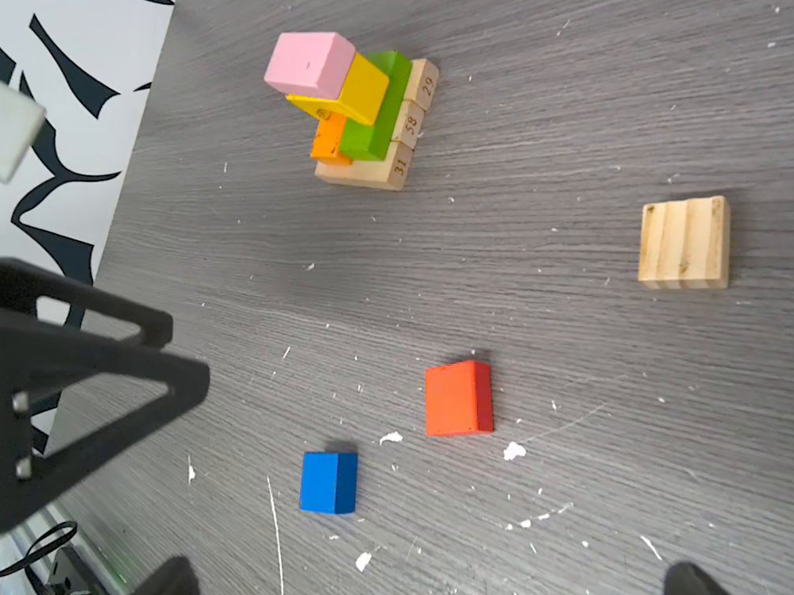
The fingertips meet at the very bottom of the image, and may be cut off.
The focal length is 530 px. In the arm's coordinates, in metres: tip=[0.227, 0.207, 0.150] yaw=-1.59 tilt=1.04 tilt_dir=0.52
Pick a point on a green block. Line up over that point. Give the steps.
Green block: at (364, 144)
Going straight down, the gripper lands at: (678, 539)
Error right in the picture ≈ -0.132 m
Error up in the picture ≈ 0.194 m
Picture right, in the arm's axes = (cos(yaw), sin(yaw)) = (cos(-1.59), sin(-1.59)) = (-0.019, -1.000)
Picture up, in the arm's axes = (-sin(yaw), cos(yaw)) = (1.000, -0.019)
Move = error right * picture right + error up * picture up = -0.132 * (-0.019, -1.000) + 0.194 * (1.000, -0.019) = (0.197, 0.128) m
Target = tip + move = (0.227, 0.207) + (0.197, 0.128) = (0.424, 0.335) m
Length of the move = sqrt(0.197^2 + 0.128^2) = 0.235 m
Lined up before moving (within 0.02 m)? 0.235 >= 0.02, so no
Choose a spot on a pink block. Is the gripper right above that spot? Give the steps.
Pink block: at (311, 58)
Going straight down, the gripper lands at: (678, 539)
Error right in the picture ≈ -0.130 m
Error up in the picture ≈ 0.225 m
Picture right, in the arm's axes = (cos(yaw), sin(yaw)) = (cos(-1.59), sin(-1.59)) = (-0.019, -1.000)
Picture up, in the arm's axes = (-sin(yaw), cos(yaw)) = (1.000, -0.019)
Move = error right * picture right + error up * picture up = -0.130 * (-0.019, -1.000) + 0.225 * (1.000, -0.019) = (0.227, 0.126) m
Target = tip + move = (0.227, 0.207) + (0.227, 0.126) = (0.454, 0.333) m
Length of the move = sqrt(0.227^2 + 0.126^2) = 0.260 m
Lined up (within 0.02 m)? 0.260 >= 0.02, so no
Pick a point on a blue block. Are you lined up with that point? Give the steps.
Blue block: at (327, 494)
Going straight down, the gripper lands at: (678, 539)
Error right in the picture ≈ -0.179 m
Error up in the picture ≈ 0.016 m
Picture right, in the arm's axes = (cos(yaw), sin(yaw)) = (cos(-1.59), sin(-1.59)) = (-0.019, -1.000)
Picture up, in the arm's axes = (-sin(yaw), cos(yaw)) = (1.000, -0.019)
Move = error right * picture right + error up * picture up = -0.179 * (-0.019, -1.000) + 0.016 * (1.000, -0.019) = (0.019, 0.179) m
Target = tip + move = (0.227, 0.207) + (0.019, 0.179) = (0.246, 0.386) m
Length of the move = sqrt(0.019^2 + 0.179^2) = 0.180 m
Lined up (within 0.02 m)? 0.180 >= 0.02, so no
